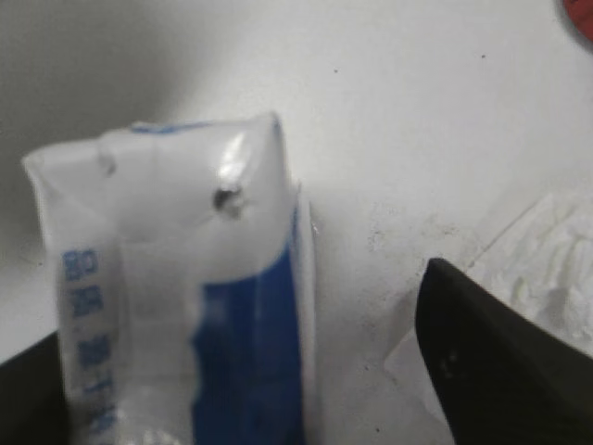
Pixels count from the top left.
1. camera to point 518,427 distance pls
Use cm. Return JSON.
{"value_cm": 7.4}
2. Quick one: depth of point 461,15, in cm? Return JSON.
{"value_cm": 16.3}
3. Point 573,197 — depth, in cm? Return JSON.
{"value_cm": 15.5}
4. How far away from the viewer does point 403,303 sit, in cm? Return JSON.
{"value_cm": 15.9}
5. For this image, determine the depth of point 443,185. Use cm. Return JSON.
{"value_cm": 16.1}
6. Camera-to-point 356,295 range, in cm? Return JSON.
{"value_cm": 15.9}
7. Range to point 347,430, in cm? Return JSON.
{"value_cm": 15.8}
